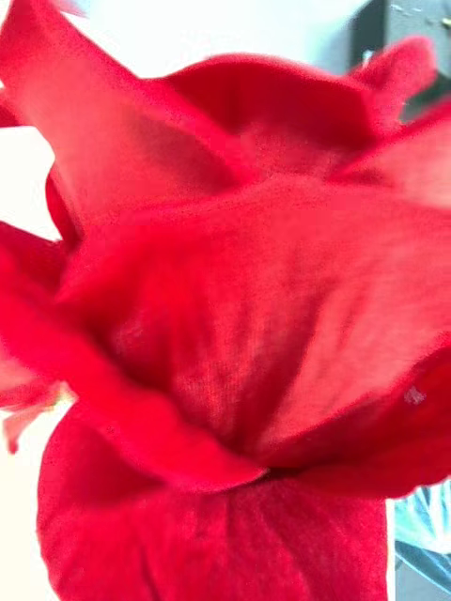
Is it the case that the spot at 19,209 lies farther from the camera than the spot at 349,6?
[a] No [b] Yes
[a]
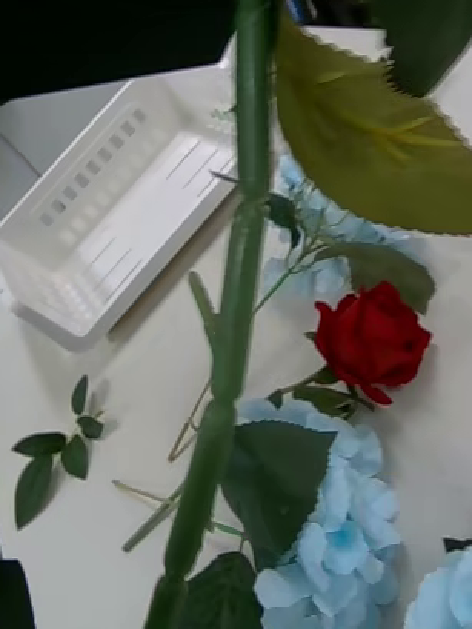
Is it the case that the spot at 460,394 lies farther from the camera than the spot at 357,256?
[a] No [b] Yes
[a]
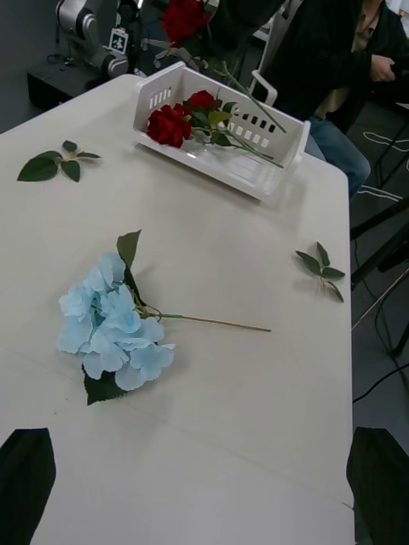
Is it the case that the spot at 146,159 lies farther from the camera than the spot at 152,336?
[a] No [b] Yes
[b]
